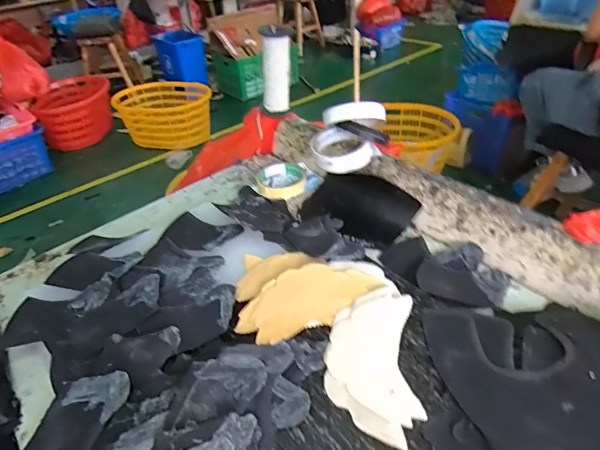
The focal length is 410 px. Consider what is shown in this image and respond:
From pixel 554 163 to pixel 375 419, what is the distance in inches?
55.28

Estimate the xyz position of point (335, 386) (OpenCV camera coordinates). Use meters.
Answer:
(0.034, 0.156, 0.394)

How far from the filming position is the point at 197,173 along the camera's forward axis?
919 millimetres

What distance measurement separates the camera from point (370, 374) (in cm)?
39.8

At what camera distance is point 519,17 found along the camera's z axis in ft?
5.197

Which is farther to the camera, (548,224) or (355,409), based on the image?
(548,224)

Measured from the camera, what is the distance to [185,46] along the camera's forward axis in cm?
255.7

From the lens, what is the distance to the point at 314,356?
0.426m

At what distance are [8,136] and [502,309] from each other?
2625mm

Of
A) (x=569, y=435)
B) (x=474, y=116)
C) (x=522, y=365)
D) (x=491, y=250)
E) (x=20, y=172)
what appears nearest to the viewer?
(x=569, y=435)

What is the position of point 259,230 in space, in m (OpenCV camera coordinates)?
(-0.058, 0.007, 0.580)

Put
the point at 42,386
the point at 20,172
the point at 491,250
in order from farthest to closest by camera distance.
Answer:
the point at 20,172 → the point at 491,250 → the point at 42,386

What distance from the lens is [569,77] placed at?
134.2 cm

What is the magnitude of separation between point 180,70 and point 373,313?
2.505 meters

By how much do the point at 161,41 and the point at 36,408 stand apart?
246.3 centimetres

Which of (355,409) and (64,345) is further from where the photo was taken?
(64,345)

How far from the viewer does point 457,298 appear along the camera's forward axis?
482 mm

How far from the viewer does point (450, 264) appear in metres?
0.540

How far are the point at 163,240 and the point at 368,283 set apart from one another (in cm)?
29.5

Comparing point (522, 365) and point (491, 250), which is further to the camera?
point (491, 250)

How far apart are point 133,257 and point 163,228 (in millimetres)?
71

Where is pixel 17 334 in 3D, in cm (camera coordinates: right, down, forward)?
(-32.2, 12.5, 46.4)

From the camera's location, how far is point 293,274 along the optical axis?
0.501m
